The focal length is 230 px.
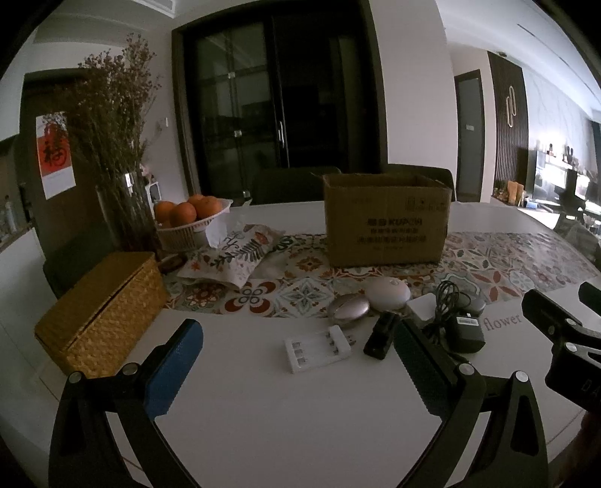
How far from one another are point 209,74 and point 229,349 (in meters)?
1.950

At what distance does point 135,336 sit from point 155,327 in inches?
1.59

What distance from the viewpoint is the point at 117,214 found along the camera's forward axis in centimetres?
38.0

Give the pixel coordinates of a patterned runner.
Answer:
(526, 258)

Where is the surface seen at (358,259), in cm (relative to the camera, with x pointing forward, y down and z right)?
(40.9, 0.8, 11.0)

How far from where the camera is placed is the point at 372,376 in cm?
22.6

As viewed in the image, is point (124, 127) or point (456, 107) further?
point (456, 107)

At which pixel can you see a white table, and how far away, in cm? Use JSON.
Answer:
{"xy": [300, 431], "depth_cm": 17.9}

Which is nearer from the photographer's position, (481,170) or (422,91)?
(422,91)

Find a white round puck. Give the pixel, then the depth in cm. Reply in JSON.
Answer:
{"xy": [387, 295], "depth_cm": 30.4}

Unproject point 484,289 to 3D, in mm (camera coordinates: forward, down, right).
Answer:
(314, 61, 336)

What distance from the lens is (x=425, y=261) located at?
40.1cm

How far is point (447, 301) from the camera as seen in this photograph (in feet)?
0.908

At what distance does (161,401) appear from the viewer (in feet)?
0.199

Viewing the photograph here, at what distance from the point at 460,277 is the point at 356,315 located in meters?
0.240

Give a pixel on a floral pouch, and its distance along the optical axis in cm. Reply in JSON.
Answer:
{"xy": [233, 258], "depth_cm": 38.5}

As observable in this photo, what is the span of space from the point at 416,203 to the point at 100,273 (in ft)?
1.901

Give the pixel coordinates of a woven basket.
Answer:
[101, 311]

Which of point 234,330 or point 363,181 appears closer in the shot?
point 234,330

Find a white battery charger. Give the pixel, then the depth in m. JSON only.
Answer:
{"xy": [317, 349], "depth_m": 0.266}

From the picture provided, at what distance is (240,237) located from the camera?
435 millimetres

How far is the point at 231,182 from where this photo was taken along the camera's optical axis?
175.9cm

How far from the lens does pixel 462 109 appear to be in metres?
2.300
